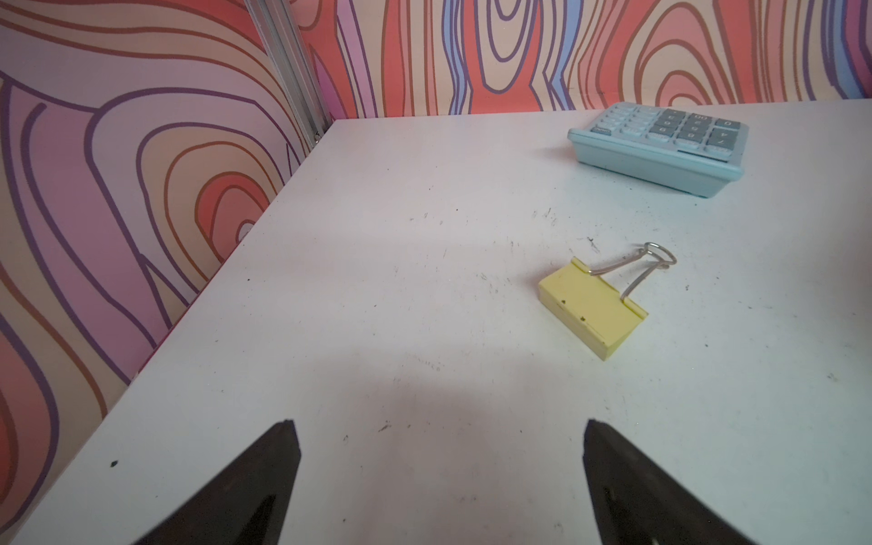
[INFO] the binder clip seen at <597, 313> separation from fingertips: 11.9 centimeters
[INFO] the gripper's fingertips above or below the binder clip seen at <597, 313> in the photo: below
